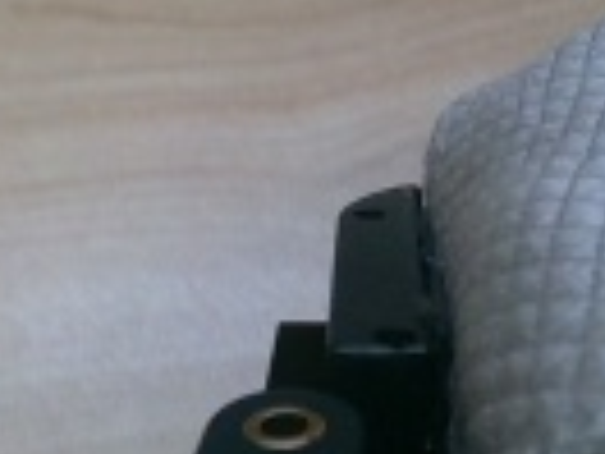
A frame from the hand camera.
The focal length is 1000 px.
How far is the spot at pixel <199, 6> beyond the spot at pixel <488, 332> as seen from the camera?
10.4 centimeters
how far is it the spot at pixel <162, 158> to the spot at pixel <488, 332>
10.1 centimeters
Need depth of the spot at pixel <158, 236> from the camera.
16.5 centimeters
From the camera, how far is the spot at pixel <103, 350>?
15.7 centimeters
From the camera, how far is the spot at pixel <162, 158>?
17.1 centimeters
Quick check: how far is the spot at pixel <158, 236> from the spot at pixel <181, 373>?
2.4 centimeters
What's the length of the vector from the spot at pixel <199, 6> to the spot at pixel <135, 231>?
4.6 centimeters
Check whether the distance from the camera to the spot at pixel <135, 231> exceeds 24 centimeters.
no
